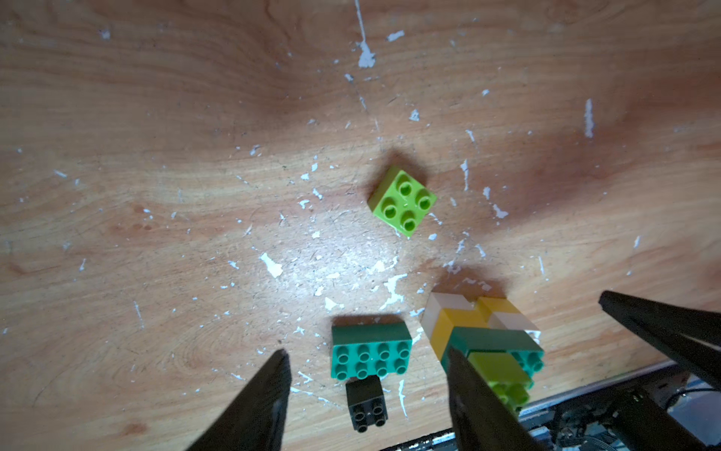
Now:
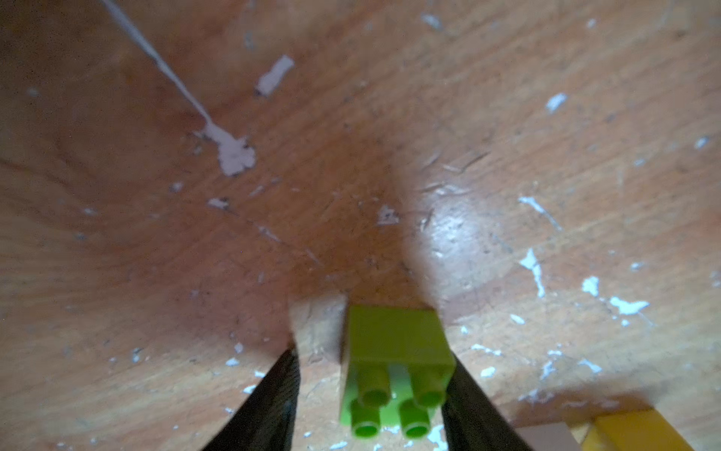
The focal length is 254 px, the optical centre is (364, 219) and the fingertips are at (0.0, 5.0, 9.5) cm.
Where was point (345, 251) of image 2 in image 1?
[390, 126]
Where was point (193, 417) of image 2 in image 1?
[256, 215]
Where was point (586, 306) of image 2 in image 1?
[483, 205]
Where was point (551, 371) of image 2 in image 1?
[462, 248]
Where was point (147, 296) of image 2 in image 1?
[287, 113]
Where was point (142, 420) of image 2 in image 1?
[221, 206]
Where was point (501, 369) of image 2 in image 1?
[439, 237]
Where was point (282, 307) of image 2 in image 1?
[350, 148]
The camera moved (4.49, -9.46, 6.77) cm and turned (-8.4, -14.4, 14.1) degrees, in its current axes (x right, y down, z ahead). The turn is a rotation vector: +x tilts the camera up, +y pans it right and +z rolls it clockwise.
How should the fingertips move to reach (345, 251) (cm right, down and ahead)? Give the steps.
Same point in image 1: (390, 126)
Lens distortion: small, but non-square pixels can throw off triangulation
Depth ~ 7.8 cm
Right of the camera = (x - centre x) * depth / focal length = (345 - 364) * 7.8 / 254 = -0.6 cm
Down from the camera = (y - centre y) * depth / focal length = (251 - 219) * 7.8 / 254 = 1.0 cm
Offset = (right, down, depth) - fingertips = (-0.6, 1.0, 7.8) - (0.0, 5.0, 9.5) = (-0.6, -4.0, -1.7) cm
Is that point where the fingertips would close? no
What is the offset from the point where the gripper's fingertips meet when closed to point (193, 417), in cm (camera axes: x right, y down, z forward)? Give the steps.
Same point in image 1: (256, 215)
Lens distortion: small
Corrected for the turn = (256, 215) rotated by (8.4, 14.4, -14.1) degrees = (322, 197)
Shift in y = 197 - 417 = -220 px
Pixels from centre = 197 - 219 = -22 px
Depth = (focal length * move down - pixels from centre * move ahead) / shift = (254 * (-9.46) - (-22) * 6.77) / (-220) = (-2402.84 - (-148.94)) / (-220) = -2253.9 / (-220) = 10.2 cm
Right of the camera ~ -6.9 cm
Down from the camera ~ 7.5 cm
Offset = (right, down, depth) - fingertips = (-6.9, 7.5, 10.2) - (0.0, 5.0, 9.5) = (-6.9, 2.5, 0.7) cm
Is that point where the fingertips would close? no
